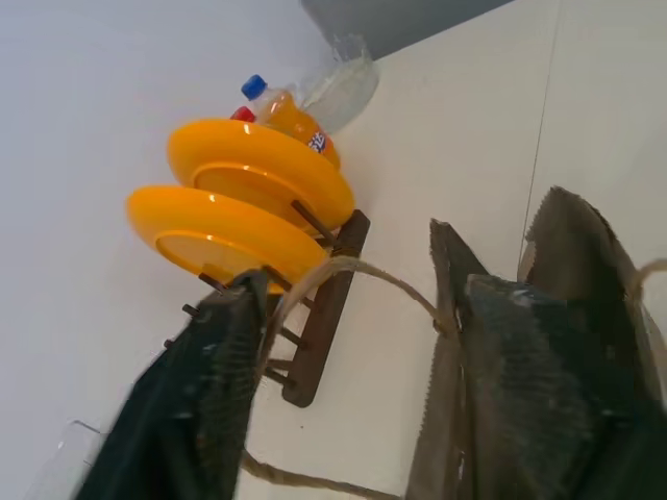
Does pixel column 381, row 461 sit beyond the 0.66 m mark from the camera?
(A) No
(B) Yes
A
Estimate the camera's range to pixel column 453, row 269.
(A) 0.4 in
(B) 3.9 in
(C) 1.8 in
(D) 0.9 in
B
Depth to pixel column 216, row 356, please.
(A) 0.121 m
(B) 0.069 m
B
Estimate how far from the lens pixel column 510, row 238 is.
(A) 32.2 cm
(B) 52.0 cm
A
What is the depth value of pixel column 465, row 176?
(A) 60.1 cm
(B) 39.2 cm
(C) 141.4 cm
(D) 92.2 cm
B
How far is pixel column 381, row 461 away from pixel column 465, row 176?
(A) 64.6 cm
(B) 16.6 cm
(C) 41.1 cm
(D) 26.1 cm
D
